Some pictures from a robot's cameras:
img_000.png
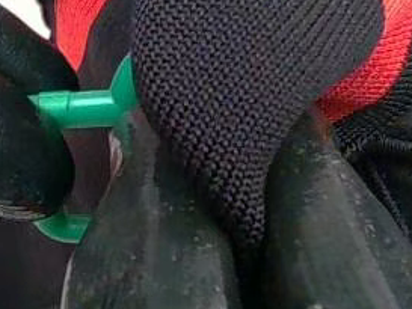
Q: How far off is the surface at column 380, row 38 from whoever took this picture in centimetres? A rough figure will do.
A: 8 cm
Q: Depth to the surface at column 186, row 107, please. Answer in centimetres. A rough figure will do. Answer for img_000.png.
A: 6 cm
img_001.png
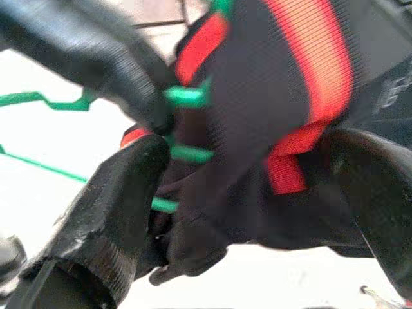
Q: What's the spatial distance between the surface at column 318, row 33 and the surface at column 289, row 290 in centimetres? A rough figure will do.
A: 97 cm
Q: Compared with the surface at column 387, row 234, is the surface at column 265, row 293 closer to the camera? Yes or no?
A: no
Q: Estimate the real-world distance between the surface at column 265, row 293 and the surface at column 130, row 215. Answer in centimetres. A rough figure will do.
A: 94 cm
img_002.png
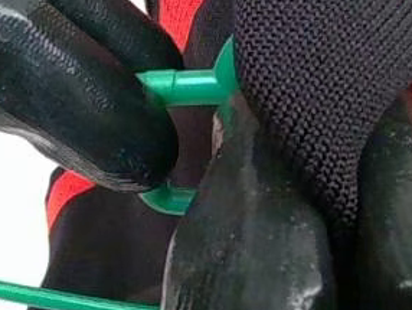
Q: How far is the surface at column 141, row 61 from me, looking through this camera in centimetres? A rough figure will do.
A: 11 cm
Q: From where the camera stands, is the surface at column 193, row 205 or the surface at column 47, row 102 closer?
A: the surface at column 193, row 205
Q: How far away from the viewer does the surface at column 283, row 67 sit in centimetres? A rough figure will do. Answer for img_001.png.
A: 8 cm
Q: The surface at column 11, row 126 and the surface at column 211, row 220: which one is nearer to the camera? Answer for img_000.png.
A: the surface at column 211, row 220
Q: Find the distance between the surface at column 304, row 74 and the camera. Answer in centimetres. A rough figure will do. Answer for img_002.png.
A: 6 cm
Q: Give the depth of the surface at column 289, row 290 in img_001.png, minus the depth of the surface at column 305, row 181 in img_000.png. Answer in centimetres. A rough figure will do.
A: 81 cm
